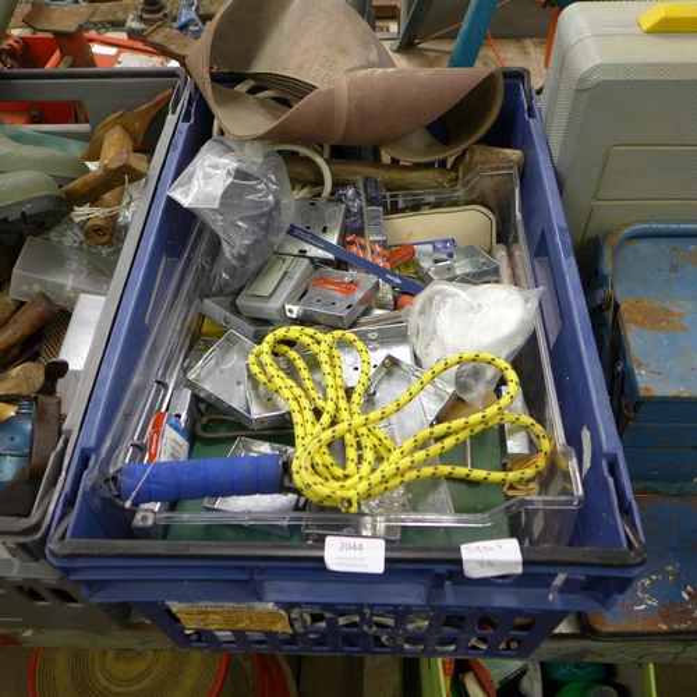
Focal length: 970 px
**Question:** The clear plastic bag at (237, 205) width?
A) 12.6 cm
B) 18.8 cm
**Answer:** A

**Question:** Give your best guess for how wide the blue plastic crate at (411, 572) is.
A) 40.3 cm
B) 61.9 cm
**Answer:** A

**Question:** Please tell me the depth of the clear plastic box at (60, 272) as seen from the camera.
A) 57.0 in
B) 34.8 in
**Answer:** B

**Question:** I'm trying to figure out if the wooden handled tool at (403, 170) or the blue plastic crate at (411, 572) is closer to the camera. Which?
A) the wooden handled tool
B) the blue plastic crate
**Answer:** B

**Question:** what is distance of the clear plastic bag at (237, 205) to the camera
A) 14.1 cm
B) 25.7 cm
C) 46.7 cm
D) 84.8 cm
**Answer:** D

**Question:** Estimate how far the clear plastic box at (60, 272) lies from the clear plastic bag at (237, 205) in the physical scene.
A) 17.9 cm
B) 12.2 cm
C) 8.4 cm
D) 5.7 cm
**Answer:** A

